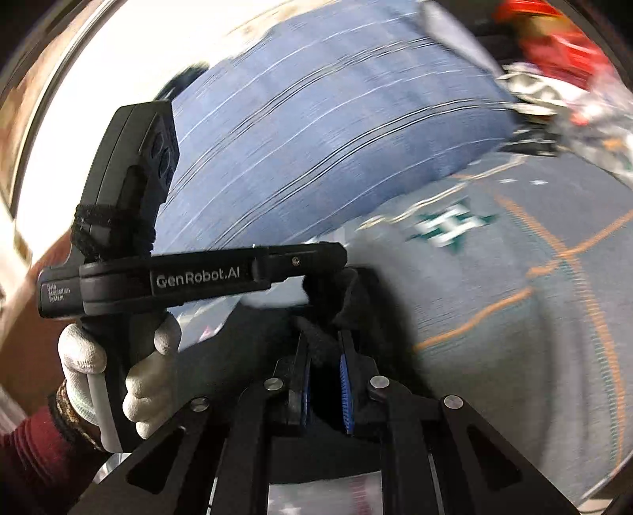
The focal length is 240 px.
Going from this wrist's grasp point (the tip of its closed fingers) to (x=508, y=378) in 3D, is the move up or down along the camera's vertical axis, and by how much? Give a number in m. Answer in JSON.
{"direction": "down", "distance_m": 0.038}

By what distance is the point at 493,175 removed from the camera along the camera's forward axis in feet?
0.90

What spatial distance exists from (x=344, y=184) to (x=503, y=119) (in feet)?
1.25

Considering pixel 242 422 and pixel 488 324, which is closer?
pixel 242 422

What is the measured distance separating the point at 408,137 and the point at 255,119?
282mm

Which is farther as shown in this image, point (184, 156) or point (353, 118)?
point (184, 156)

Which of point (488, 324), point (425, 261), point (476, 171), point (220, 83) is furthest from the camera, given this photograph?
point (220, 83)

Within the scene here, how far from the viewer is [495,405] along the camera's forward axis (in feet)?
0.38

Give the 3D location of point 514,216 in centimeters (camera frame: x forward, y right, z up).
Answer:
(20.4, 21.4, 6.2)

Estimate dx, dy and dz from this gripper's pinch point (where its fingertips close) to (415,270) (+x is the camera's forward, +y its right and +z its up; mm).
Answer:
(106, 94, 38)

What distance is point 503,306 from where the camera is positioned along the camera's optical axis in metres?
0.16

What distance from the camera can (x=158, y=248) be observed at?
1.566ft

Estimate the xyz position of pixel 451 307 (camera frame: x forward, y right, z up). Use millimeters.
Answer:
(185, 110, -30)

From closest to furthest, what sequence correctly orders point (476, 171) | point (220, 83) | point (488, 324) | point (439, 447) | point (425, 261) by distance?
point (439, 447), point (488, 324), point (425, 261), point (476, 171), point (220, 83)

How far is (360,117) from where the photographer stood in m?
0.36

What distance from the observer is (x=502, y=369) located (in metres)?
0.13

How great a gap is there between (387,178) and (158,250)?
1.701ft

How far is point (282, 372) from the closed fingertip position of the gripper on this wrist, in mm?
43

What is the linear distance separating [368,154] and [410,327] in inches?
12.29

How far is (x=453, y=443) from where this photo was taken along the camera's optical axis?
4.9 centimetres

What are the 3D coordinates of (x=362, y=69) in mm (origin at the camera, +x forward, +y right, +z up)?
(328, 73, 372)

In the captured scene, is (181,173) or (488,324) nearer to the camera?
(488,324)

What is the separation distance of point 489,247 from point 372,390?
0.667 feet

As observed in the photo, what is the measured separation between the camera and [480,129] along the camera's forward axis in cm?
34.2

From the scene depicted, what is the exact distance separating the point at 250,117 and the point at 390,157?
0.27 meters

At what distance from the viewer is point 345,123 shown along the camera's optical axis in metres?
0.37

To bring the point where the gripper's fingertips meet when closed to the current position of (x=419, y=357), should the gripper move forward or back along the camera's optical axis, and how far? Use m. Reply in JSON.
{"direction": "forward", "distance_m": 0.044}
